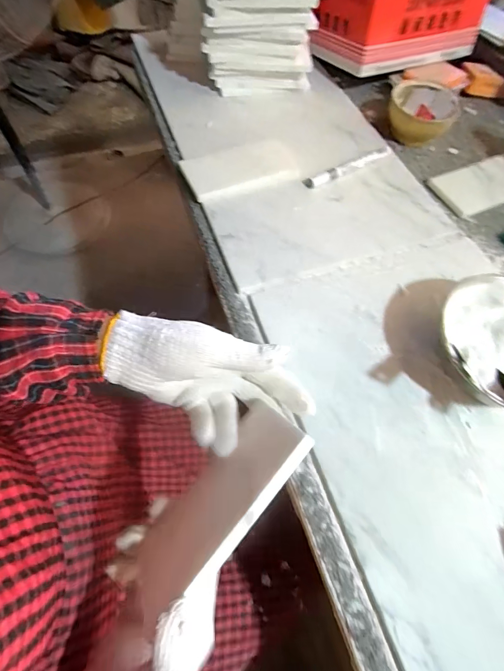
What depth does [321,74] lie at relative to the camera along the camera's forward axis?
617 mm

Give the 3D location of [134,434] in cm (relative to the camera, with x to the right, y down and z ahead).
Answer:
(-14.2, 11.9, 43.5)

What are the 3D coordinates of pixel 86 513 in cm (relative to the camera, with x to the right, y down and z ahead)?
(-14.8, 16.0, 32.3)

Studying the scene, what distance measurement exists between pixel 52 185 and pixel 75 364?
1594mm

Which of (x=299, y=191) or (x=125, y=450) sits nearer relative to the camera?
(x=125, y=450)

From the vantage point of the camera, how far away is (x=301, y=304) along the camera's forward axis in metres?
0.406

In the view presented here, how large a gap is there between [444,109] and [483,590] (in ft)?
1.967

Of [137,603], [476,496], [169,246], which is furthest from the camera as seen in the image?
[169,246]

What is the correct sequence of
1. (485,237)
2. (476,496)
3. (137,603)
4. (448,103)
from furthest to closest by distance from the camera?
(448,103) > (485,237) > (476,496) > (137,603)

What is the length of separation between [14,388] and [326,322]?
29.3cm

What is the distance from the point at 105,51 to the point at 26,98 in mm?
465

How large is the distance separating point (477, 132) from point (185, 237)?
3.787 feet

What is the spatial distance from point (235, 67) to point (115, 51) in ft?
5.461

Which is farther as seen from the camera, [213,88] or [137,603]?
[213,88]

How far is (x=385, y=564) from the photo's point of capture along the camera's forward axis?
0.299 meters

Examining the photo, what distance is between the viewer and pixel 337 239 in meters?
0.450

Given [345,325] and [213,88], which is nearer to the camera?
[345,325]

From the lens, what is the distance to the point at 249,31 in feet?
1.624

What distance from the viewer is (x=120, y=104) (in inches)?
70.53

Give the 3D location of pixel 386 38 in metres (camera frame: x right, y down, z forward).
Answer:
(0.213, -0.470, 0.560)

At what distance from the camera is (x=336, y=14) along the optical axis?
55.7 cm

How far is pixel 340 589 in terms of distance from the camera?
0.299 meters

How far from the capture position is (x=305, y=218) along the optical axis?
46.5 centimetres
